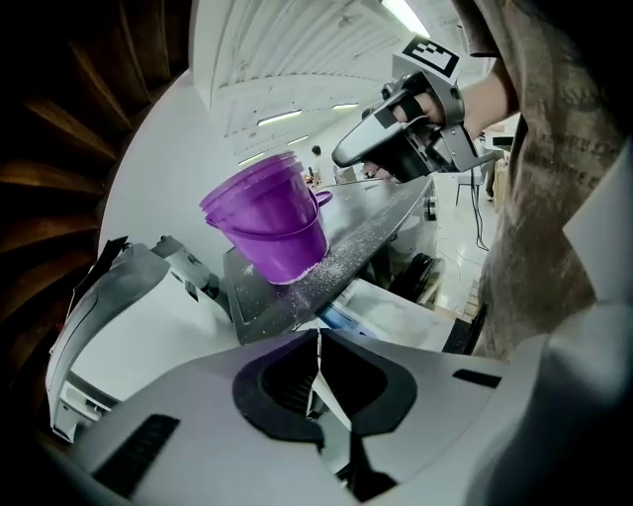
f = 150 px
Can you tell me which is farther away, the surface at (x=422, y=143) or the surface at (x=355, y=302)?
The surface at (x=355, y=302).

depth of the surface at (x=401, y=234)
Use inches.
10.1 in.

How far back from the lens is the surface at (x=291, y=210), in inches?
7.4 in.

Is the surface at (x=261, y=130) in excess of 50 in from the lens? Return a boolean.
True

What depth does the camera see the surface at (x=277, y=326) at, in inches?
6.9 in.

